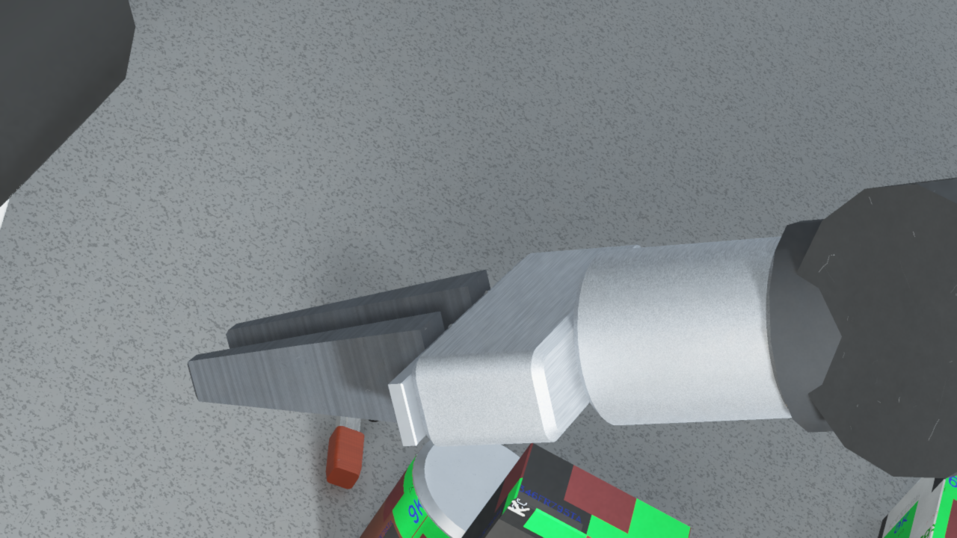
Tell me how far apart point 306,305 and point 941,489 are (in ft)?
1.243

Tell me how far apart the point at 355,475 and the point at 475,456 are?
0.379 ft

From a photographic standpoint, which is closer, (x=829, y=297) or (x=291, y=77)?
(x=829, y=297)

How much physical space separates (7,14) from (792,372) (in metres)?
0.284

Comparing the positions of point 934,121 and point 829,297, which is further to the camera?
point 934,121

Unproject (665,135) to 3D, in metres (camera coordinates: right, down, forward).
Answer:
(0.129, -0.092, 1.595)

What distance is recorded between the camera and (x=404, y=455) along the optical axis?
1.267 metres

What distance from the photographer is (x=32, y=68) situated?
0.697m

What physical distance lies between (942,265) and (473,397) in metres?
0.172

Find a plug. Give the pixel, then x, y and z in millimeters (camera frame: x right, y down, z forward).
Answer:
[345,453], at (-70, 97, 1226)

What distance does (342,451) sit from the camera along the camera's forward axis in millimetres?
1226

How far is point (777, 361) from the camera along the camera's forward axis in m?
0.782

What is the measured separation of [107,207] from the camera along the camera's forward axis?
1294 mm

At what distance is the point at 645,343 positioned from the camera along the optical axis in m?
0.806

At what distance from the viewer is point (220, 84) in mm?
1414

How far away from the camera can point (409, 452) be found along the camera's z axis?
127.0 cm

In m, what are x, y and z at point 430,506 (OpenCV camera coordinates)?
(-0.023, 0.112, 1.093)

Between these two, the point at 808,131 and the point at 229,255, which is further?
the point at 808,131
